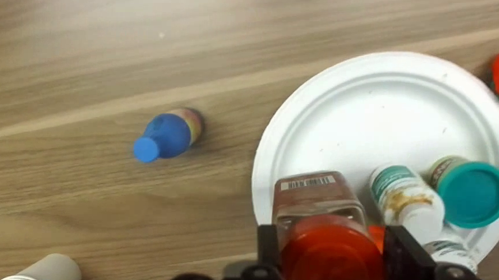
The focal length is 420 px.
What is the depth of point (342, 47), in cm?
34.1
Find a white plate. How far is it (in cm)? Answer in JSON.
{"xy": [393, 107], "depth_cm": 35.1}
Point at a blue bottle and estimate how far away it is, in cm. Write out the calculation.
Position in the image: (173, 130)
Opposite edges: (160, 114), (174, 156)
Apparent span = sqrt((174 - 160)^2 + (156 - 114)^2) = 44 px
Real span ≈ 3.2 cm
Distance = focal length * real span / apparent span = 420 * 3.2 / 44 = 30.5 cm
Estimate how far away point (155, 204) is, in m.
0.400
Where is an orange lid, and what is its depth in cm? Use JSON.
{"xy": [332, 258], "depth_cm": 16.0}
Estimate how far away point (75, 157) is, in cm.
39.3
